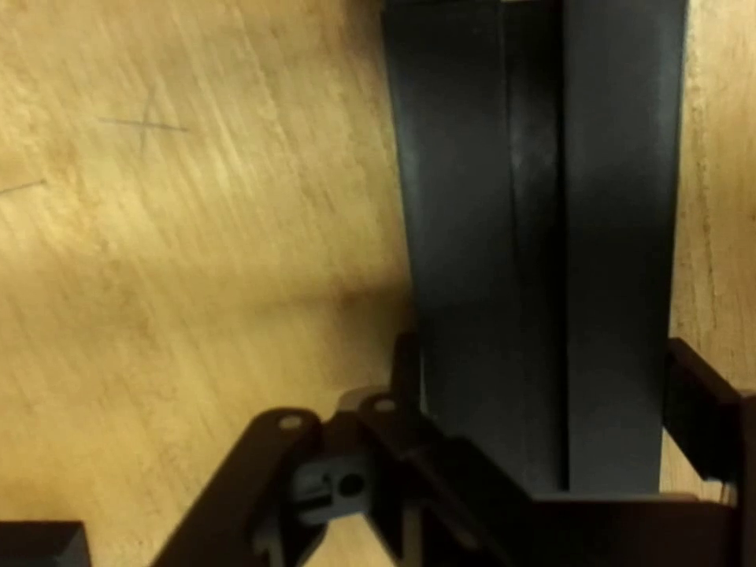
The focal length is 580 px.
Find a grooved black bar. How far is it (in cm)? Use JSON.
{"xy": [622, 32], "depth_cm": 12.5}
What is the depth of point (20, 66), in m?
0.133
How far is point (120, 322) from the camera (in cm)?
15.8
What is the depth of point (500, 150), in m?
0.134
